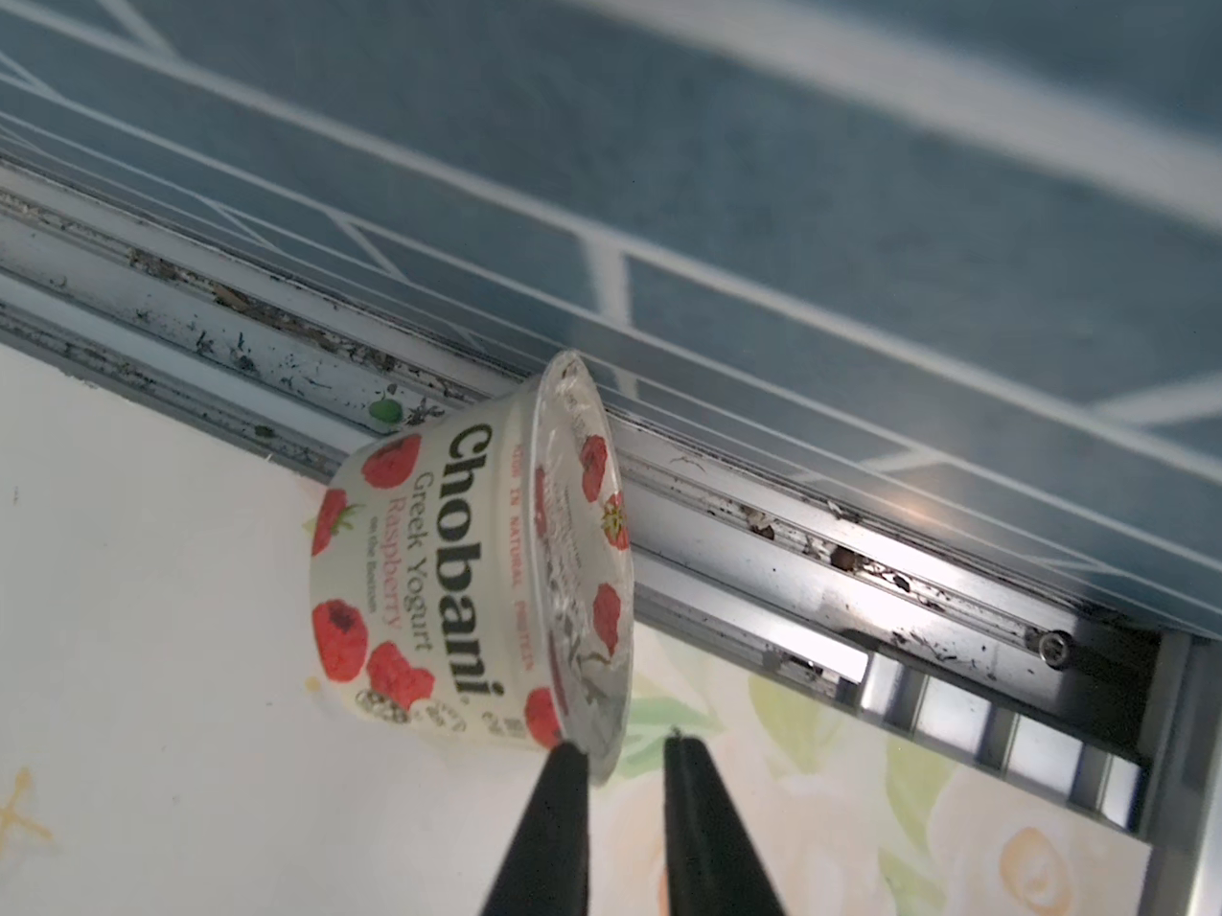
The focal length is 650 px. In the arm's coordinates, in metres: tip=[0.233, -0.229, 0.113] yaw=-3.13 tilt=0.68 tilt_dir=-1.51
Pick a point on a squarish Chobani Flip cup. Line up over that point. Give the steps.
Squarish Chobani Flip cup: pixel (471, 579)
Spot straight below the gripper: (630, 651)
Offset right in the image ~ -0.028 m
Offset up in the image ~ 0.023 m
Image right, in the arm's axes = (cos(yaw), sin(yaw)) = (cos(-3.13), sin(-3.13)) = (-1.000, -0.012)
Image up, in the arm's axes = (-sin(yaw), cos(yaw)) = (0.012, -1.000)
Move = offset right * image right + offset up * image up = -0.028 * (-1.000, -0.012) + 0.023 * (0.012, -1.000) = (0.028, -0.023) m
New position = tip + move = (0.233, -0.229) + (0.028, -0.023) = (0.261, -0.252) m
Distance to move = sqrt(0.028**2 + (-0.023)**2) = 0.036 m
Lined up to begin with (within 0.02 m)? 0.036 >= 0.02, so no
